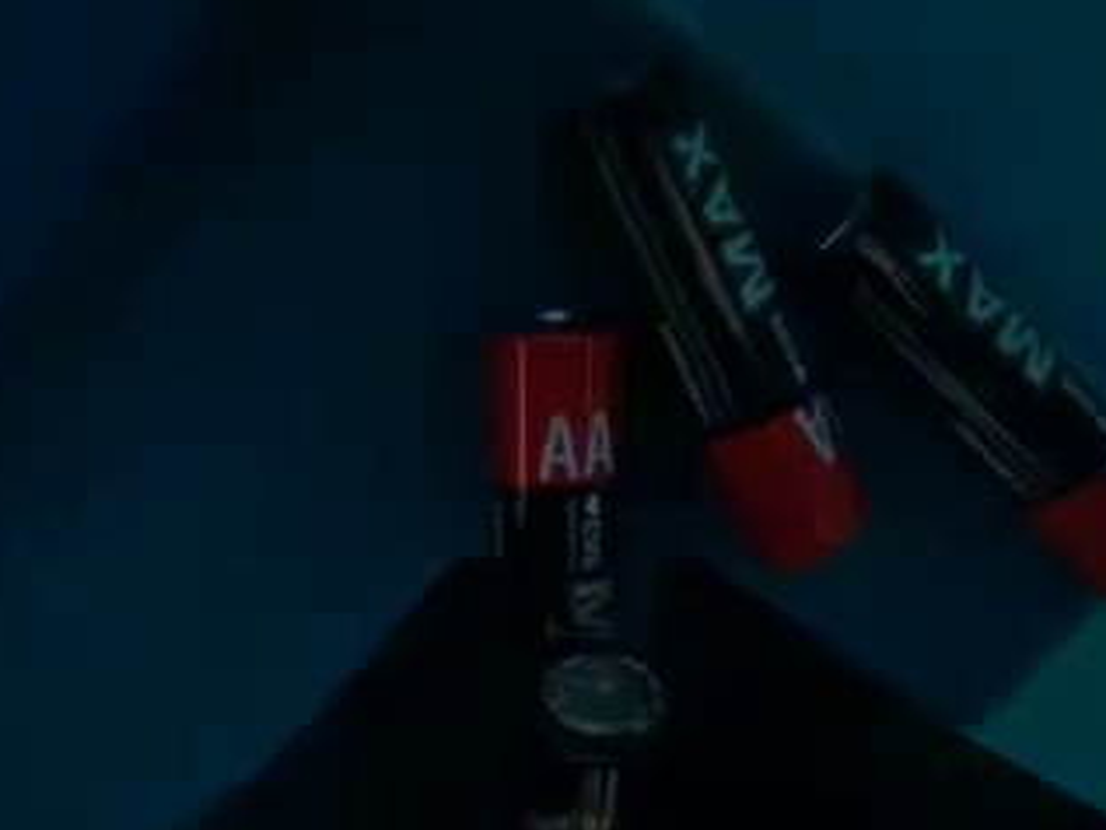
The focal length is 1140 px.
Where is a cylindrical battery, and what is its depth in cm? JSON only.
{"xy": [887, 281], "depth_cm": 10.6}
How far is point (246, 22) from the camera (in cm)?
11.0
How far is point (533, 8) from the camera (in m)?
0.110
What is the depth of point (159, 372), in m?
0.119
